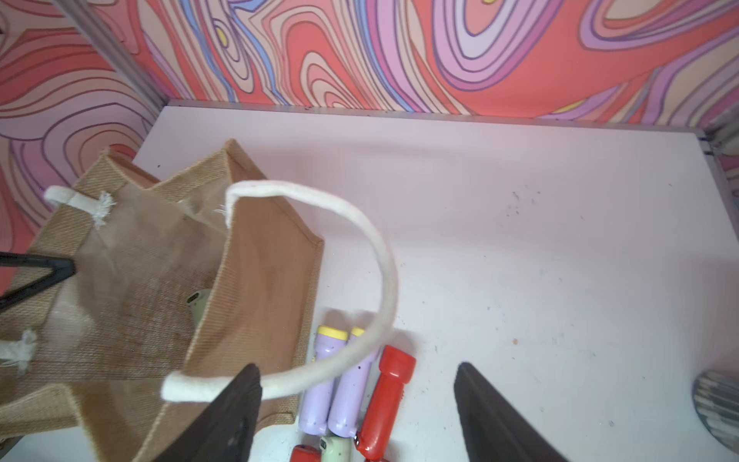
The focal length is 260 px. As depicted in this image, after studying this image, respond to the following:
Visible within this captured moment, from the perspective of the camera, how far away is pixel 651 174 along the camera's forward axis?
44.9cm

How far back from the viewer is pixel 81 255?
0.252m

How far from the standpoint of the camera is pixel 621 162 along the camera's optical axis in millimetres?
463

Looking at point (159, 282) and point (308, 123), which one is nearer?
point (159, 282)

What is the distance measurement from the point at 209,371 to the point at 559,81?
2.126ft

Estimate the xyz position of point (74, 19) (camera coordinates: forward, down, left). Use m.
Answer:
(0.495, -0.379, 0.547)

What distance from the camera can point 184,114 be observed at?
638mm

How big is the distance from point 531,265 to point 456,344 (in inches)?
6.71

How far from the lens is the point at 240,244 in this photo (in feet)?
0.717

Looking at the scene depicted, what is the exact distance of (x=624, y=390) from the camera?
1.099 ft

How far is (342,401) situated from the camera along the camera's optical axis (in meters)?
0.333

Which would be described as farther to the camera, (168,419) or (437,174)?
(437,174)

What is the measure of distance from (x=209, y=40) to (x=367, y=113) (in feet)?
1.148

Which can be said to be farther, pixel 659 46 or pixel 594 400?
pixel 659 46

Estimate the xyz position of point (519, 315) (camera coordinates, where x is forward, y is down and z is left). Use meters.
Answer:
(0.382, 0.117, -0.236)

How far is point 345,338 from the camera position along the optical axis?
1.183 feet

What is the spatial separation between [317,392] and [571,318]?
0.371m

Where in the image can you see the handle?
(384, 279)
